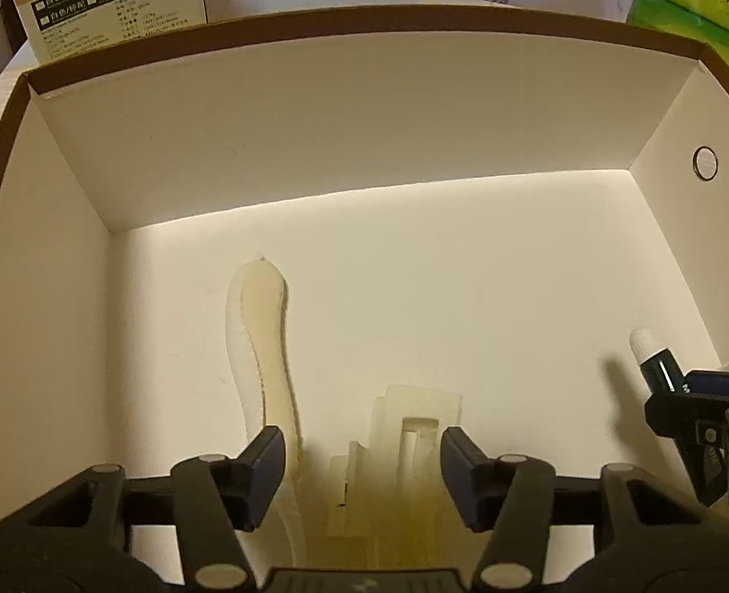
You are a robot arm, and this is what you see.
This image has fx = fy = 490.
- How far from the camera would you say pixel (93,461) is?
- 170 mm
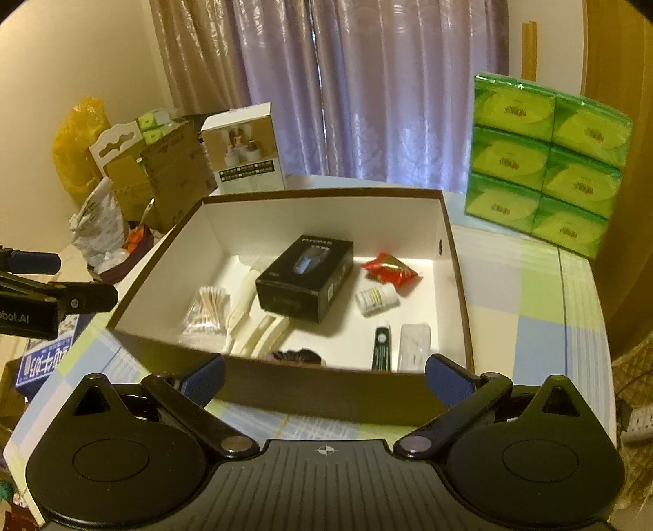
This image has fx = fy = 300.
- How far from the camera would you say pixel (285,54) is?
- 1127 mm
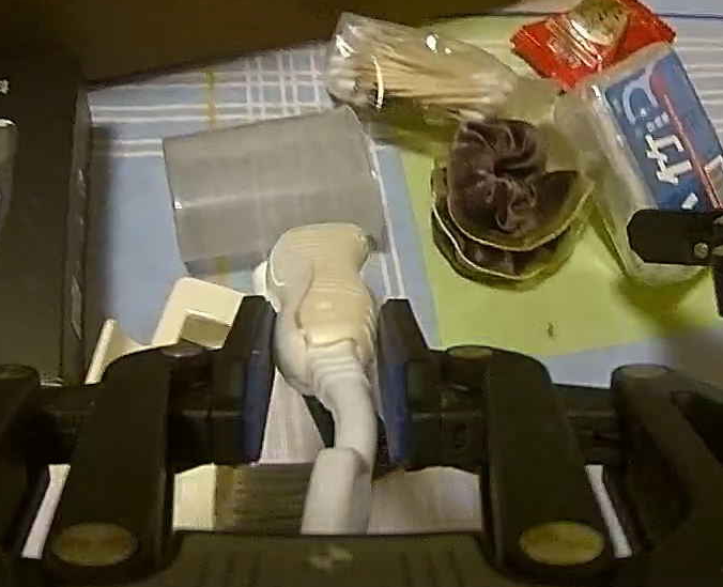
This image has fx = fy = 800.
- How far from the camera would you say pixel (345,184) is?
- 281 mm
